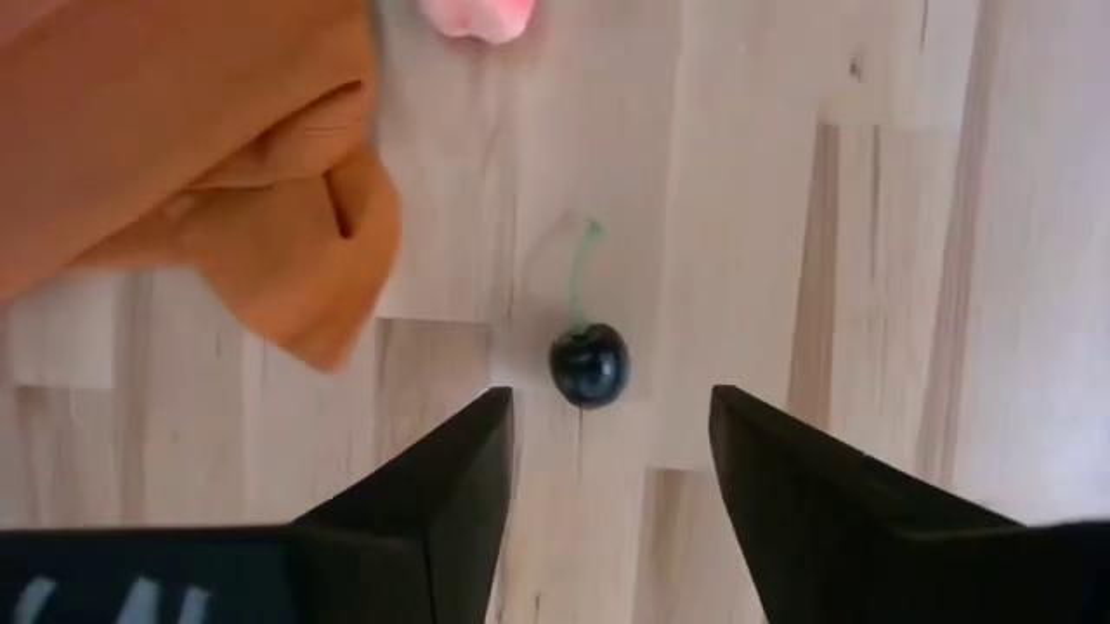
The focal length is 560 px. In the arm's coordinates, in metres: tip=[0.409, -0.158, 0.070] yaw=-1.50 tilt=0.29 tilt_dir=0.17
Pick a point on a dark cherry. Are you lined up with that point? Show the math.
Dark cherry: pixel (587, 357)
Spot straight below the gripper: (607, 362)
Error right in the picture ≈ -0.006 m
Error up in the picture ≈ 0.001 m
Picture right, in the arm's axes = (cos(yaw), sin(yaw)) = (cos(-1.50), sin(-1.50)) = (0.071, -0.997)
Picture up, in the arm's axes = (-sin(yaw), cos(yaw)) = (0.997, 0.071)
Move = error right × picture right + error up × picture up = -0.006 × (0.071, -0.997) + 0.001 × (0.997, 0.071) = (0.001, 0.006) m
New position = tip + move = (0.409, -0.158) + (0.001, 0.006) = (0.410, -0.152) m
Length of the move = √(0.001² + 0.006²) = 0.006 m
Lined up (within 0.02 m)? 0.006 < 0.02, so yes
